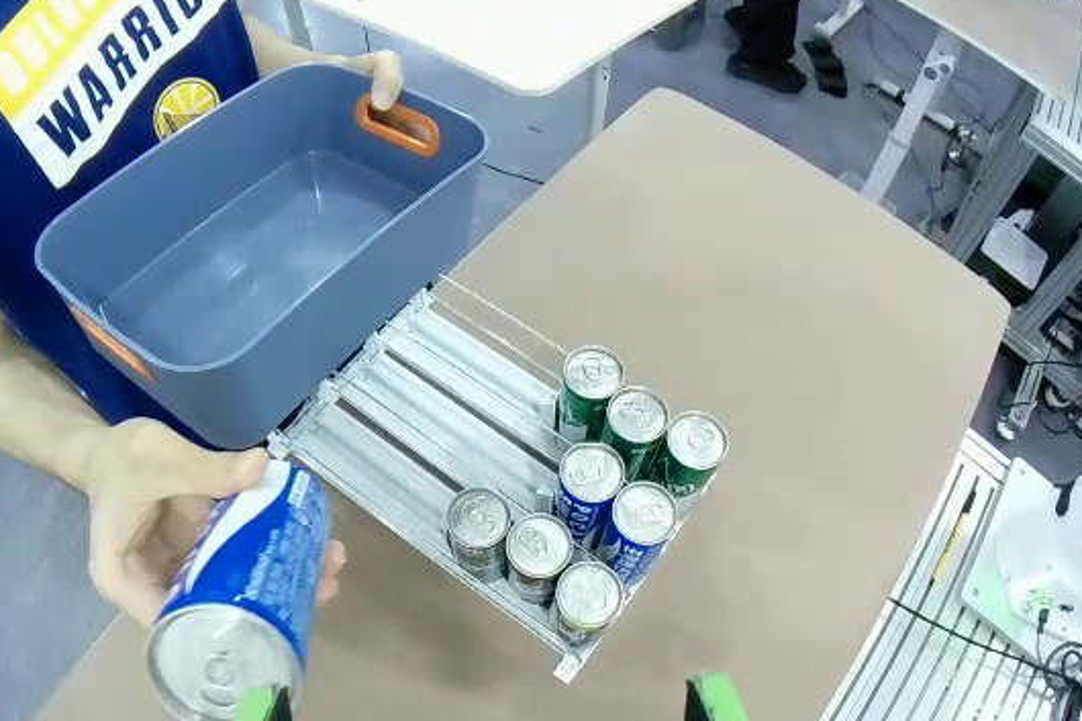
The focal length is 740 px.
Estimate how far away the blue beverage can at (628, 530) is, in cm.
56.4
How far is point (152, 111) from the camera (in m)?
0.50
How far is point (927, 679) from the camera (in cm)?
75.7
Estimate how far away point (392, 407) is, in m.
0.75
